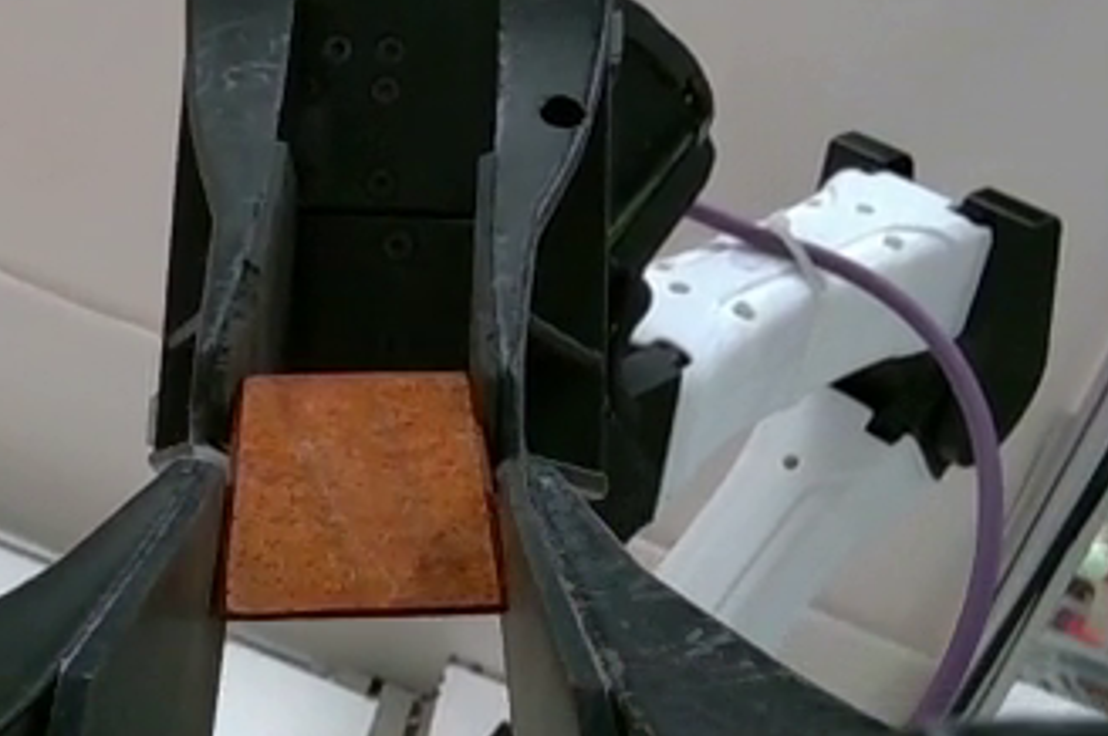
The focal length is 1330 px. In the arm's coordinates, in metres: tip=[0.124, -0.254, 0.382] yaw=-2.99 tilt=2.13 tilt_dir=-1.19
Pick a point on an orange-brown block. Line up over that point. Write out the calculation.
Orange-brown block: at (359, 491)
Where the gripper would land: below the image
Offset right in the image ≈ -0.001 m
Offset up in the image ≈ -0.005 m, ignoring height (the point only appears above the landing spot because of the viewpoint)
Image right, in the arm's axes = (cos(yaw), sin(yaw)) = (cos(-2.99), sin(-2.99)) = (-0.989, -0.151)
Image up, in the arm's axes = (-sin(yaw), cos(yaw)) = (0.151, -0.989)
Move = offset right × image right + offset up × image up = -0.001 × (-0.989, -0.151) + (-0.005) × (0.151, -0.989) = (0.000, 0.005) m
Goal = tip + move = (0.124, -0.254) + (0.000, 0.005) = (0.124, -0.249) m
Distance to move = √(0.000² + 0.005²) = 0.005 m
Lined up already (within 0.02 m)? 0.005 < 0.02, so yes
